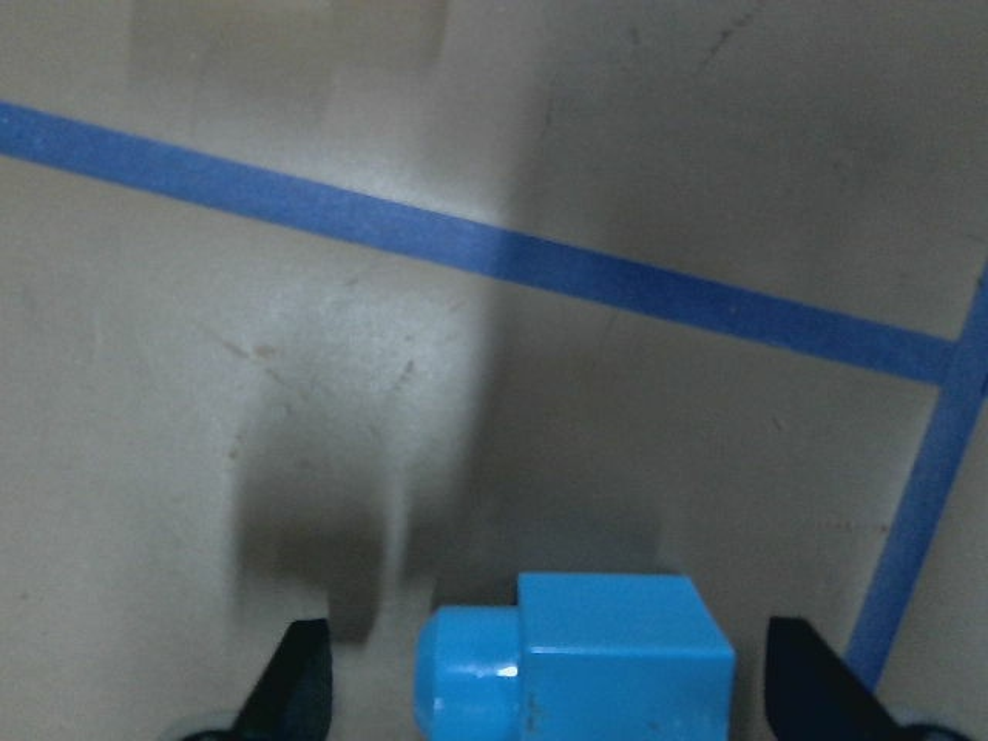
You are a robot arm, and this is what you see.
- depth of the blue block at x=602, y=656
Give it in cm. Return JSON.
- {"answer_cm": 12.7}
- What lateral offset separates the blue block at x=602, y=656 from the gripper's fingertips (cm)? Return JSON. Use signs: + is right.
- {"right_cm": 0.6}
